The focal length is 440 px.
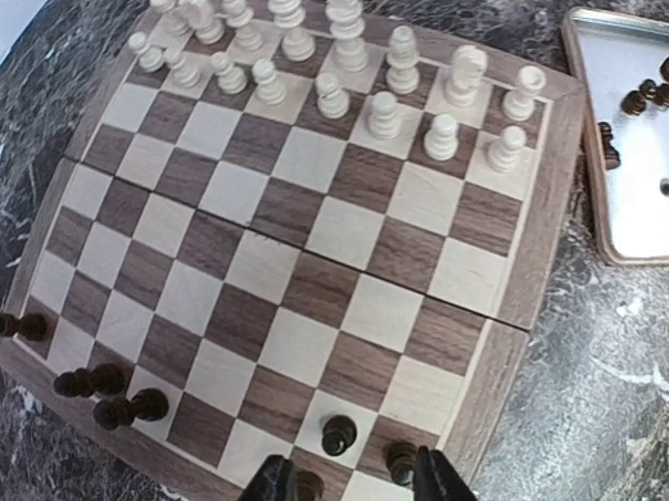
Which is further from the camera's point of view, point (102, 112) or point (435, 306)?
point (102, 112)

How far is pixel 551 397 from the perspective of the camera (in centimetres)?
20.4

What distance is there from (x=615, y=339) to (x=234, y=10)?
0.889 ft

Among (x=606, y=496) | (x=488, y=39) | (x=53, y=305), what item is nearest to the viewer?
(x=606, y=496)

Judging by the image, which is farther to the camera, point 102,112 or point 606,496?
point 102,112

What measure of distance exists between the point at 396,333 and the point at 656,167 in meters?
0.19

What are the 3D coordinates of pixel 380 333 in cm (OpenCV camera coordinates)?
(2.1, 3.8, 19.8)

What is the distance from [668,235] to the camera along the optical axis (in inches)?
8.17

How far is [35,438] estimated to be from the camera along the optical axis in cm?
23.7

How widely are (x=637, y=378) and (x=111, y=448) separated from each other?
11.52 inches

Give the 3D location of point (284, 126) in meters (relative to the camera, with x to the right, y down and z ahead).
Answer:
(-0.026, -0.065, 0.224)

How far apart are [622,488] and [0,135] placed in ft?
1.67

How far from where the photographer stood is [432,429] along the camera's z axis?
0.613ft

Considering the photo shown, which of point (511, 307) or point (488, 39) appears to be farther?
point (488, 39)

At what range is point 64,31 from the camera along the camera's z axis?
0.988 feet

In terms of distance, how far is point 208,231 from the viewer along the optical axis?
218 mm

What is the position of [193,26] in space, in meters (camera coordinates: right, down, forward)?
(-0.084, -0.130, 0.227)

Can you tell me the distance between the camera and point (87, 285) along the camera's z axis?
0.22 metres

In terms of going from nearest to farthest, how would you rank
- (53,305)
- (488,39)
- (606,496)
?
(606,496) → (53,305) → (488,39)

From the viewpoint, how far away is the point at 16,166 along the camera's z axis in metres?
0.28

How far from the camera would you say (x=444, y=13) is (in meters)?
0.25

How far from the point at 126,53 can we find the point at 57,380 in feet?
0.68

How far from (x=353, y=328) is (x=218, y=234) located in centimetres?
8.2
